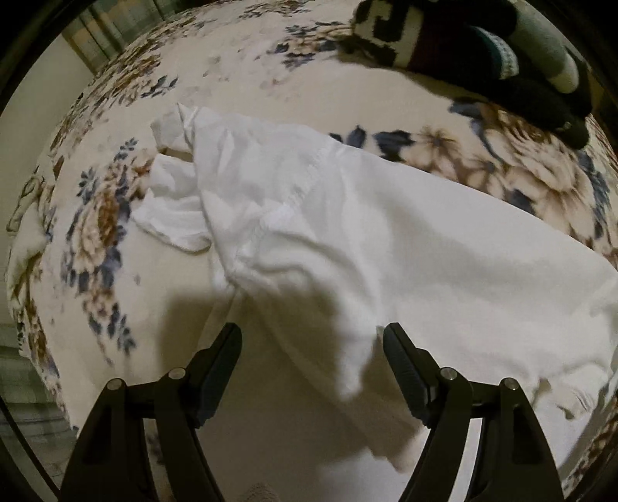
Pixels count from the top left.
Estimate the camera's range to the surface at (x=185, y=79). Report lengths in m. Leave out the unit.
0.212

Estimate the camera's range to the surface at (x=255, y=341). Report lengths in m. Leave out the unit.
0.123

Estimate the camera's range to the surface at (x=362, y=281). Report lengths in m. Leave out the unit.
0.120

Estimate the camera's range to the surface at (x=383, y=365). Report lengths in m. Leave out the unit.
0.110

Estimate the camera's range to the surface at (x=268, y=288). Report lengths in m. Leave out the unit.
0.117

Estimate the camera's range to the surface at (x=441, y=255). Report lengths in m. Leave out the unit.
0.121

